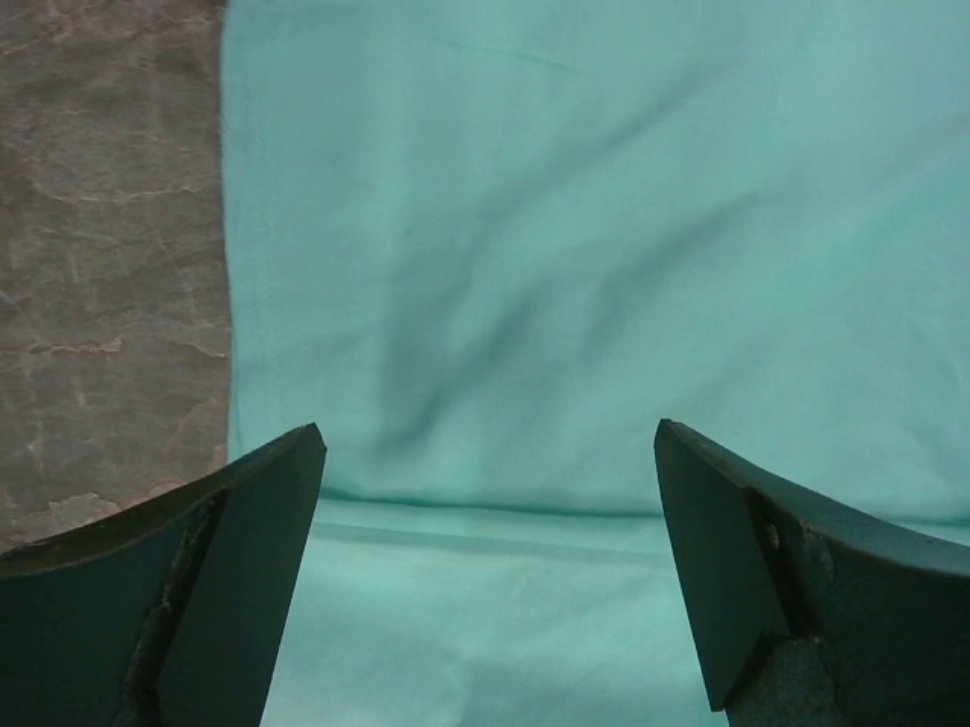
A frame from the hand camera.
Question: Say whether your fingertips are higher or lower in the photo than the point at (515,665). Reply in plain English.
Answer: The fingertips are higher in the photo.

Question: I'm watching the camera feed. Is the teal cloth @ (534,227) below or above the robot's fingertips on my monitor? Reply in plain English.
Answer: The teal cloth @ (534,227) appears above the robot's fingertips in the image.

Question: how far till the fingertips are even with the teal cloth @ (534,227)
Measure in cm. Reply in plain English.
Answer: It's 10.3 cm.

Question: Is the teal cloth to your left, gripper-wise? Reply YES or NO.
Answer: NO.

